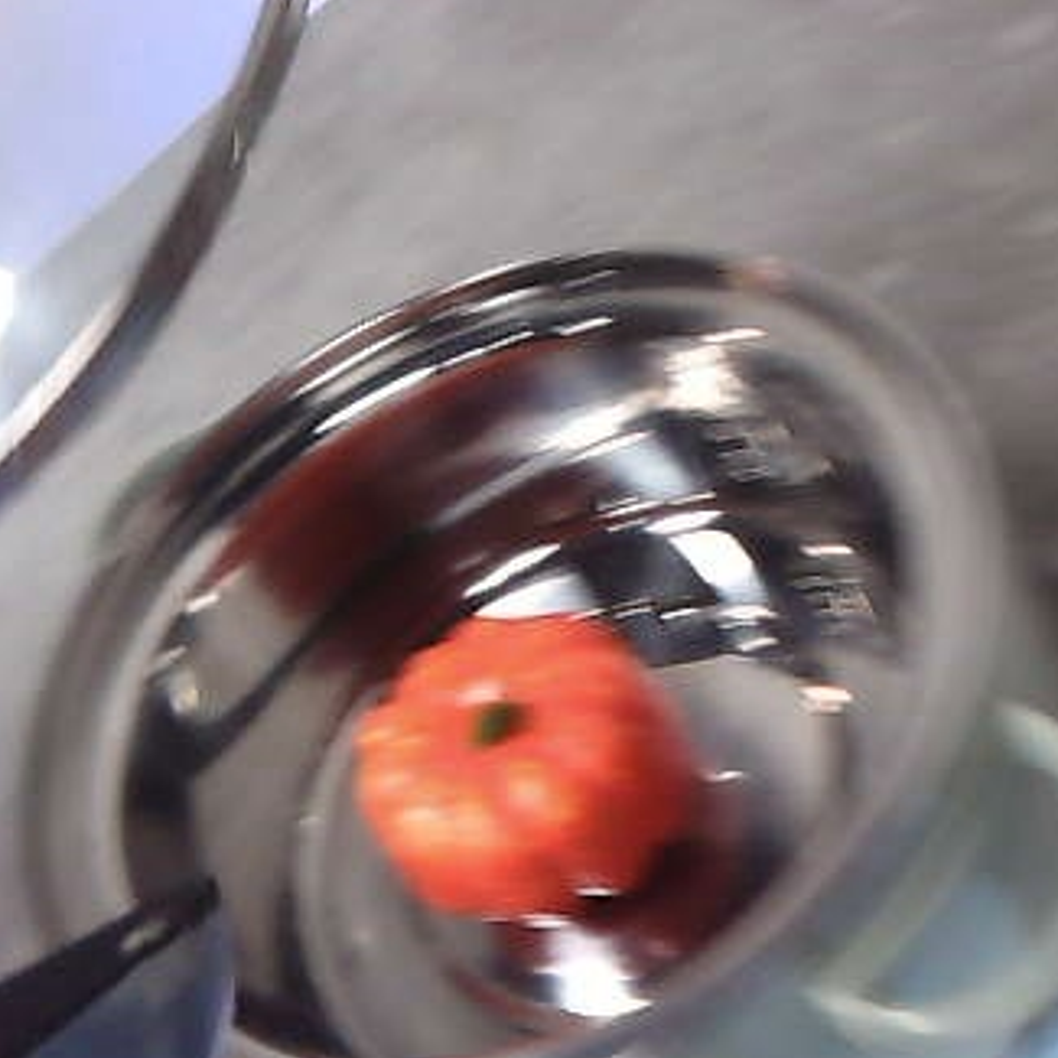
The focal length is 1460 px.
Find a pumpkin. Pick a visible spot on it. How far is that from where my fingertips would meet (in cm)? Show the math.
Where the fingertips would meet: pixel (689, 916), depth ≈ 13.4 cm
Pumpkin: pixel (529, 776), depth ≈ 34.2 cm
Ahead = object depth − fingertip depth = 34.2 − 13.4 = 20.8 cm
Right of the fingertips ≈ -3.8 cm
Down from the fingertips ≈ 0.8 cm
Straight-line distance = √(ahead² + right² + down²) = √(20.8² + (-3.8)² + 0.8²) = 21.2 cm
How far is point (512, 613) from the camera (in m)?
0.442
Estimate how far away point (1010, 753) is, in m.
0.290
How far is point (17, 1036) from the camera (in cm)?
9.8
